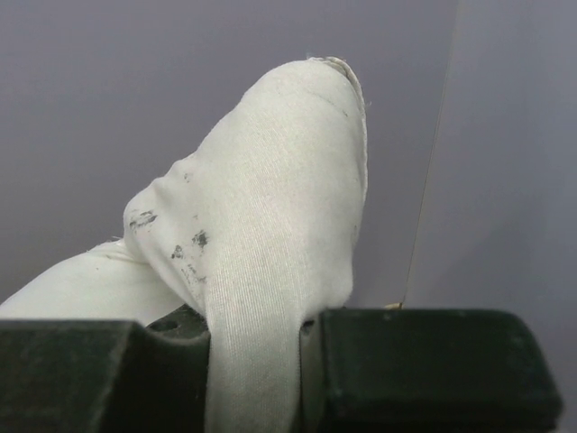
Which lies at the greater depth: the spot at pixel column 197, row 19 or the white cloth at pixel column 271, row 243? The spot at pixel column 197, row 19 is the more distant one.
Give me the depth of the spot at pixel column 437, row 215. I need it in inches. Roughly is fine. It's 23 inches away.
I'd like the distance from the camera to the spot at pixel column 32, row 19. I need it in inches. Roughly is fine. Roughly 15 inches.
How far off is the spot at pixel column 382, row 28 from whoever took this picture? I need it in inches. Roughly is fine. The depth is 18 inches.
how far away is the spot at pixel column 197, row 19 from the white cloth at pixel column 271, row 243
I need it in inches. Roughly is fine. approx 17 inches
Using depth, how far is the spot at pixel column 382, row 28 from the spot at pixel column 32, row 19? I need it in inches. Roughly is fine. Just about 16 inches.
